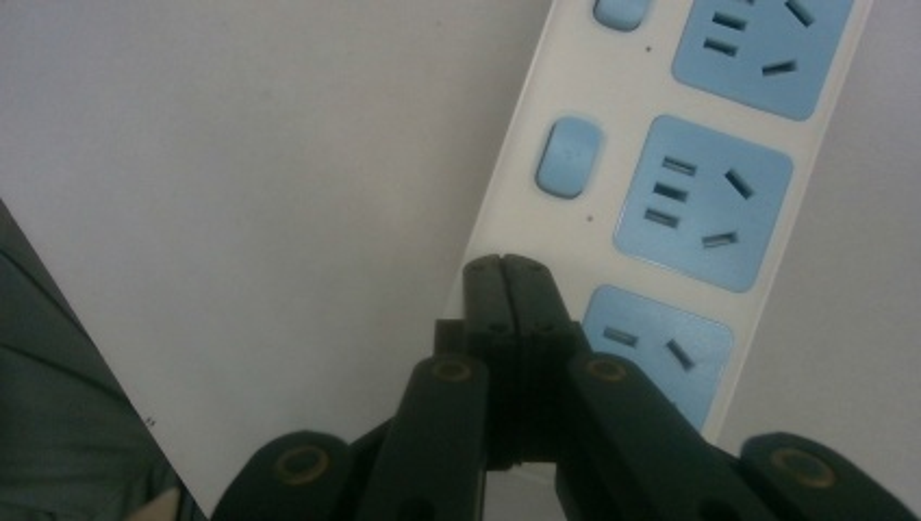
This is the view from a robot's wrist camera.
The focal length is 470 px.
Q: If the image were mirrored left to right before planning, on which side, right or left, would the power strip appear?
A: left
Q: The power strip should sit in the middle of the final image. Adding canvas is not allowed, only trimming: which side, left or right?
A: left
